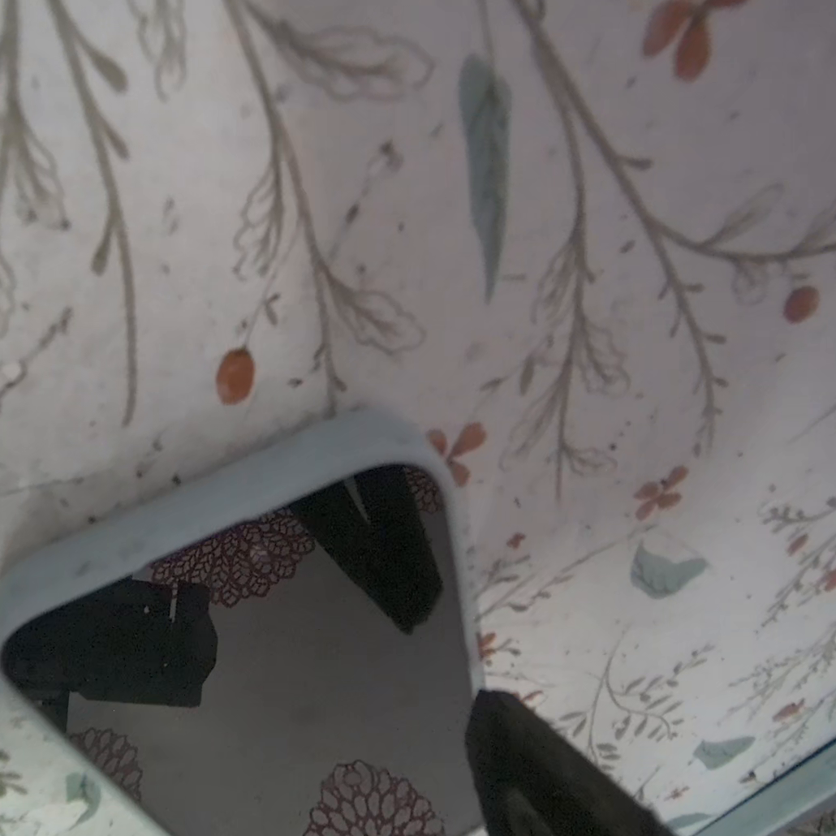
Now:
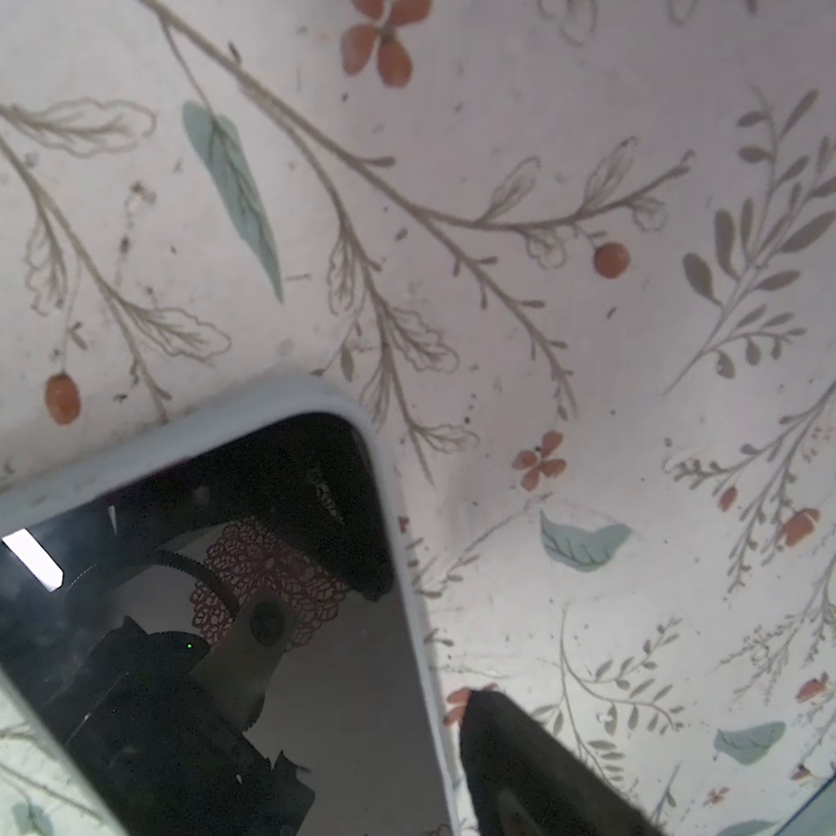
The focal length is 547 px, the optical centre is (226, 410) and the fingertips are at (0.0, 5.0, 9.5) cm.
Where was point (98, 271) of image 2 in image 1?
[315, 238]
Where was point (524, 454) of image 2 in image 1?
[649, 485]
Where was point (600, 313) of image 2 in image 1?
[769, 356]
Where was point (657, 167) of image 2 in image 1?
out of view
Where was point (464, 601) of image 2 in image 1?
[544, 616]
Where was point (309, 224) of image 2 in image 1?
[545, 220]
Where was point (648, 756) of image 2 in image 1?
[639, 758]
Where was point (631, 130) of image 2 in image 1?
out of view
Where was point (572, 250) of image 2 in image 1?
[772, 288]
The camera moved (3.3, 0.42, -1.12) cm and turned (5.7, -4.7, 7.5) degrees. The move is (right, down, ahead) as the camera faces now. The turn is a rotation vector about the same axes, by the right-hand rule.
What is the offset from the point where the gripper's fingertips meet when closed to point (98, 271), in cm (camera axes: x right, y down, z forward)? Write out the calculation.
In image 1: (315, 238)
Lens distortion: small
With the camera's turn undone = (315, 238) rotated by (-5.7, 4.7, -7.5) degrees = (339, 281)
Disparity in x = 339 - 98 = 241 px
Pixels from centre = 339 - 226 = 113 px
Depth = (focal length * move right - pixels from centre * move ahead) / disparity = (547 * 3.3 - 113 * (-1.12)) / 241 = (1805.1 - (-126.56)) / 241 = 1931.66 / 241 = 8.0 cm
Right of the camera = (x - centre x) * depth / focal length = (98 - 226) * 8.0 / 547 = -1.9 cm
Down from the camera = (y - centre y) * depth / focal length = (271 - 410) * 8.0 / 547 = -2.0 cm
Offset = (right, down, depth) - fingertips = (-1.9, -2.0, 8.0) - (0.0, 5.0, 9.5) = (-1.9, -7.0, -1.5) cm
If I closed now, would that point be between the fingertips? no
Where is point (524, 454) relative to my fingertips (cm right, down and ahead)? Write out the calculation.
In image 1: (649, 485)
Lens distortion: small
With the camera's turn undone = (649, 485) rotated by (-5.7, 4.7, -7.5) degrees = (743, 484)
Disparity in x = 743 - 524 = 219 px
Pixels from centre = 743 - 226 = 517 px
Depth = (focal length * move right - pixels from centre * move ahead) / disparity = (547 * 3.3 - 517 * (-1.12)) / 219 = (1805.1 - (-579.04)) / 219 = 2384.14 / 219 = 10.9 cm
Right of the camera = (x - centre x) * depth / focal length = (524 - 226) * 10.9 / 547 = 5.9 cm
Down from the camera = (y - centre y) * depth / focal length = (454 - 410) * 10.9 / 547 = 0.9 cm
Offset = (right, down, depth) - fingertips = (5.9, 0.9, 10.9) - (0.0, 5.0, 9.5) = (5.9, -4.1, 1.4) cm
If I closed now, would that point be between the fingertips? no
